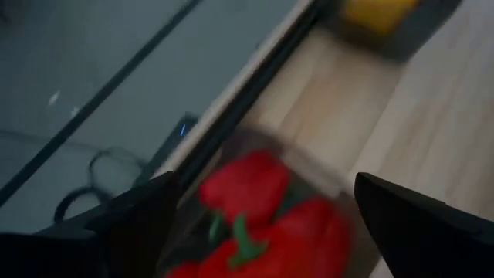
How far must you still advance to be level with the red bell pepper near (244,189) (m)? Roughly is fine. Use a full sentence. Only counting the approach direction, the red bell pepper near (244,189) is forward of the fingertip plane by 0.07 metres.
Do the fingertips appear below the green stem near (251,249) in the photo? No.
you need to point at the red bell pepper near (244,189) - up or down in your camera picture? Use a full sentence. The gripper, to aim squarely at the red bell pepper near (244,189), must move in the image down.
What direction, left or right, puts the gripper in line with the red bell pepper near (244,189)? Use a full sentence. To reach the red bell pepper near (244,189), the hand has to go left.
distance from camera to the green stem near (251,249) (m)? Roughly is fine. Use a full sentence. From the lens, the green stem near (251,249) is about 0.14 metres away.
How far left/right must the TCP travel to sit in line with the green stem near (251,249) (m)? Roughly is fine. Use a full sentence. I need to move sideways to line up with the green stem near (251,249), and the move is 0.01 metres left.
